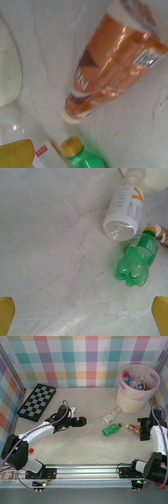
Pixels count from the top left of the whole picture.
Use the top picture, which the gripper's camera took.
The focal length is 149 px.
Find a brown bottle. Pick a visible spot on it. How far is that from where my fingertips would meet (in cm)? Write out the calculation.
Where the fingertips would meet: pixel (106, 146), depth ≈ 9.3 cm
Brown bottle: pixel (114, 60), depth ≈ 10.7 cm
Ahead = object depth − fingertip depth = 10.7 − 9.3 = 1.4 cm
Right of the fingertips ≈ 0.6 cm
Down from the fingertips ≈ -5.7 cm
Total distance = √(ahead² + right² + down²) = √(1.4² + 0.6² + (-5.7)²) = 5.9 cm
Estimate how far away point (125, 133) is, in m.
0.211
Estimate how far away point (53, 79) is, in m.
0.225
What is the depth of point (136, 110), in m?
0.189
